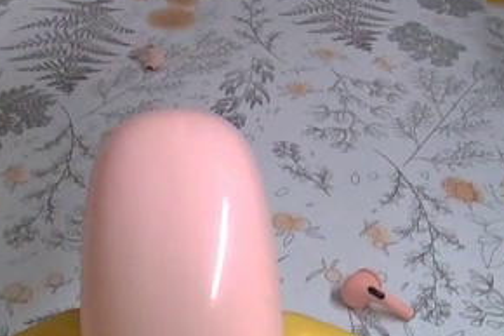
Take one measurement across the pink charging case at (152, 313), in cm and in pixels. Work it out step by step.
Real span ≈ 1.9 cm
Endpoints: (81, 316), (281, 310)
Span in the image = sqrt((281 - 81)^2 + (316 - 310)^2) = 200 px
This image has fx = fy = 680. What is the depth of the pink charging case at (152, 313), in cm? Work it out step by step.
Depth = focal length * real span / span in the image = 680 * 1.9 / 200 = 6.5 cm
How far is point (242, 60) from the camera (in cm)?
50.7
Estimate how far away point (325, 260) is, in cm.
33.5
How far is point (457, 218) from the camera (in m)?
0.360
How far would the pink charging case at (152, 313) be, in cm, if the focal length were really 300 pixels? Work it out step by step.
Depth = focal length * real span / span in the image = 300 * 1.9 / 200 = 2.9 cm
